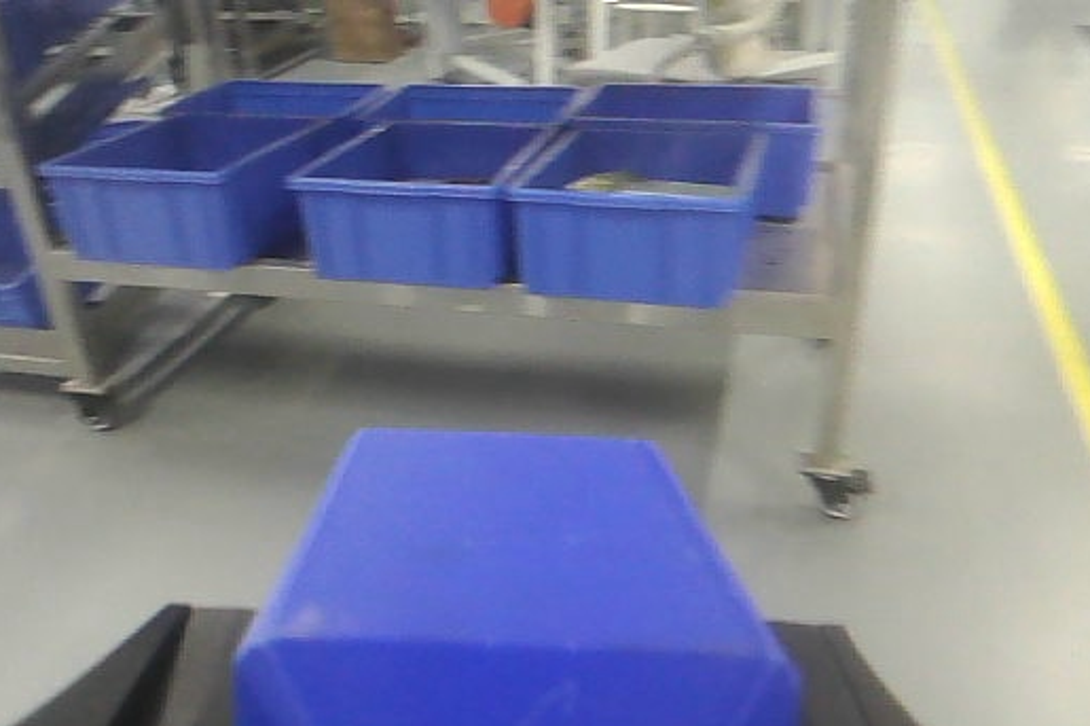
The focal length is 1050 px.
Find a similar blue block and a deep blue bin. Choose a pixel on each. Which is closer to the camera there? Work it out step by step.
Similar blue block: at (517, 688), depth: about 8.1 cm
Deep blue bin: at (638, 248), depth: about 165.9 cm
Compare the depths: 8.1 < 165.9
Answer: similar blue block
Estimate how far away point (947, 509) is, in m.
1.82
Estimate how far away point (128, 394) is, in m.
2.28
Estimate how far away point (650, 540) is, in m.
0.10
